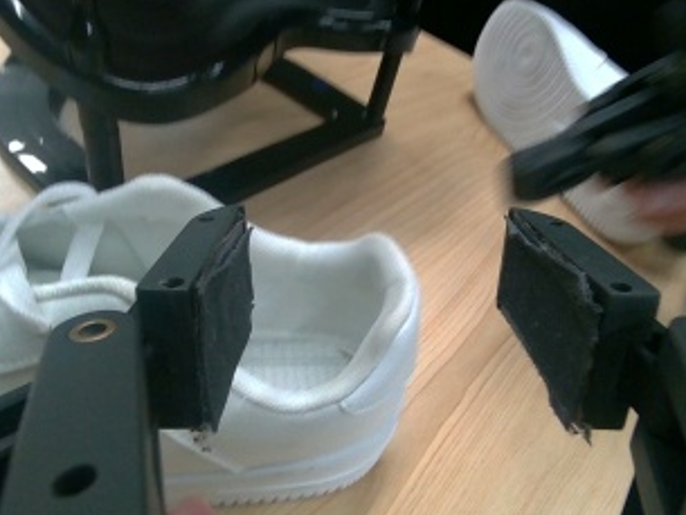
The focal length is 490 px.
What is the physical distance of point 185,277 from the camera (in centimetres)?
8.1

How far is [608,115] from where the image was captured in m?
0.239

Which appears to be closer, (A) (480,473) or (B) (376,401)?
(B) (376,401)

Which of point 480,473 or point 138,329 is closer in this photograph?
point 138,329

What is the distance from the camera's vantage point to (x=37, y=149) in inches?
11.81

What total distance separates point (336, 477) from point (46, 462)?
16.6 centimetres

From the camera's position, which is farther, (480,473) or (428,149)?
(428,149)

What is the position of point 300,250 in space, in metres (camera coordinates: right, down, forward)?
(-0.017, -0.003, 0.200)

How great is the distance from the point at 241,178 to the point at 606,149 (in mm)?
217

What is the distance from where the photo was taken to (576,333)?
8.4cm

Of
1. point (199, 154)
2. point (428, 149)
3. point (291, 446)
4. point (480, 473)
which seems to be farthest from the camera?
point (428, 149)

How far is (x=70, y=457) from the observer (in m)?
0.054

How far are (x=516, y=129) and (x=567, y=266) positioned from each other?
41.9 cm

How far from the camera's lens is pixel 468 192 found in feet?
1.324

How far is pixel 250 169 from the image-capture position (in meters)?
0.337

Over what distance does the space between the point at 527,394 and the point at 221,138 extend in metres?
0.278

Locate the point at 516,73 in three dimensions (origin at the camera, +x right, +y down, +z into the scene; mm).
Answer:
(164, -175, 460)

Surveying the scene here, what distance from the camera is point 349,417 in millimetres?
166

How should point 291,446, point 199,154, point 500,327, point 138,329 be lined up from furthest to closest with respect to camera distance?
point 199,154, point 500,327, point 291,446, point 138,329

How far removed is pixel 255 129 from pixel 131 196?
0.235m

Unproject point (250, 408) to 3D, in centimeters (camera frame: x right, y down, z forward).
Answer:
(-2.8, 4.6, 14.9)

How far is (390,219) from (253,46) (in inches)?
6.07

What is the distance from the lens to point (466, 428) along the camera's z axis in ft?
0.817
